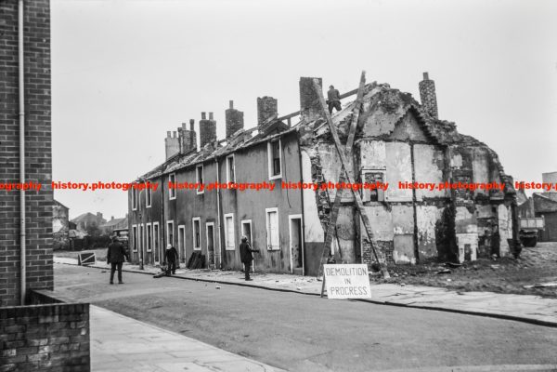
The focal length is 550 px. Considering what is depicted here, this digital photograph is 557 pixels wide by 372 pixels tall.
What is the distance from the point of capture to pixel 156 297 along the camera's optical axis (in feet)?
53.7

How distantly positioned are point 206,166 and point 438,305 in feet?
67.0

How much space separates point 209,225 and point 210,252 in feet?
4.92

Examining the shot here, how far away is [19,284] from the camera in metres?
7.48

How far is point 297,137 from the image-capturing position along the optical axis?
2242cm

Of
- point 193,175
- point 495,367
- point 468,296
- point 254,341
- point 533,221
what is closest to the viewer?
point 495,367

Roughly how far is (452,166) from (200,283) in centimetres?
1248

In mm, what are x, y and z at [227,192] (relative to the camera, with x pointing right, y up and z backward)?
(-2640, -315, -28531)

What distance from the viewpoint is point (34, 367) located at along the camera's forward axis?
530 centimetres

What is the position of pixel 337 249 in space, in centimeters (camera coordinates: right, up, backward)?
(231, -249, -2145)

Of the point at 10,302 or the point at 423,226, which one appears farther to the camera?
the point at 423,226

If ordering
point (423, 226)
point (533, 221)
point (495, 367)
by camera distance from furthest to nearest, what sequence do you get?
1. point (533, 221)
2. point (423, 226)
3. point (495, 367)

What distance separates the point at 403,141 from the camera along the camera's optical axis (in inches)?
941

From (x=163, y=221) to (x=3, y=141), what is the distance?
97.9ft

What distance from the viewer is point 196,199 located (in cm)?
3222

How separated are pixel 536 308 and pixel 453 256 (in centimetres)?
1296

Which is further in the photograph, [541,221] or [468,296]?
[541,221]

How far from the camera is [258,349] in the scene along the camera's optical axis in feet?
27.4

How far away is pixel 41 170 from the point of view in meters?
7.70

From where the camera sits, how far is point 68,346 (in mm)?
5445

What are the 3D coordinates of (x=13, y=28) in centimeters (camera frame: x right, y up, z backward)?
(-376, 223, -775)

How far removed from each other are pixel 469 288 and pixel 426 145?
1041cm

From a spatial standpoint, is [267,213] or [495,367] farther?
[267,213]
